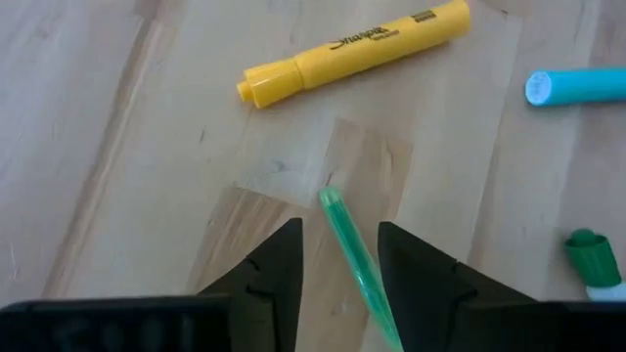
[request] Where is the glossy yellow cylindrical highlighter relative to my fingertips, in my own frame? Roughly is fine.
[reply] Shift 7 mm right, 61 mm up and 55 mm forward.
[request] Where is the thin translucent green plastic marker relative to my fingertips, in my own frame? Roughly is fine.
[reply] Shift 9 mm right, 30 mm down and 24 mm forward.
